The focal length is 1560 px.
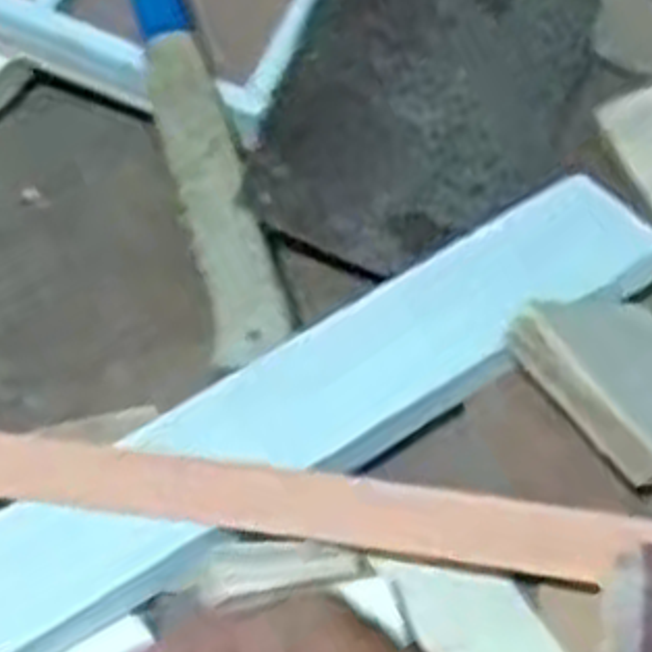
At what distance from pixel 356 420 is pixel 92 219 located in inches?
6.76

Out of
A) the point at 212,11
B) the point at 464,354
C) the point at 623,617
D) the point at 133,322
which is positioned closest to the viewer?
the point at 623,617

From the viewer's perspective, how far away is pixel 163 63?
0.63 m

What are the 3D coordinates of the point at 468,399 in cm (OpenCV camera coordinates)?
(5.1, 2.7, 56.4)

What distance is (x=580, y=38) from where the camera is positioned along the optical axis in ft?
2.36

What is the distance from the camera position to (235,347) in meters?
0.58

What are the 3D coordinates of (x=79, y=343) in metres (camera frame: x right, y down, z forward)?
(-0.098, 0.007, 0.617)

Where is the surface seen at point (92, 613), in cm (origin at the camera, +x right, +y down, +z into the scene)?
(-7.6, 9.4, 49.8)

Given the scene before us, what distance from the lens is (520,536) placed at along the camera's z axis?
1.640ft

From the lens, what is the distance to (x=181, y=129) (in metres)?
0.62

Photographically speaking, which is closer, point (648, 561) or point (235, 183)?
point (648, 561)

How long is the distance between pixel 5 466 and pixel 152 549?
0.207 ft

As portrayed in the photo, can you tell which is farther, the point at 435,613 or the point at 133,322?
the point at 133,322

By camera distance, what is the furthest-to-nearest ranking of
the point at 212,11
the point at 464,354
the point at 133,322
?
the point at 212,11
the point at 133,322
the point at 464,354

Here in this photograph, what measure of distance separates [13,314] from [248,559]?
0.17 meters

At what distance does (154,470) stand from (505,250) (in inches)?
6.23

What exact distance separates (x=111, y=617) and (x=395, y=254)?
196 millimetres

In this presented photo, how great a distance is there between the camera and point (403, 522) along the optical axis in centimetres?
50.7

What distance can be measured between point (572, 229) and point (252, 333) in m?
0.13

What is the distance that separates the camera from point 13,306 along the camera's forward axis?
0.62 m

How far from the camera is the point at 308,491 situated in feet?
1.70

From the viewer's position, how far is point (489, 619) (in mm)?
523
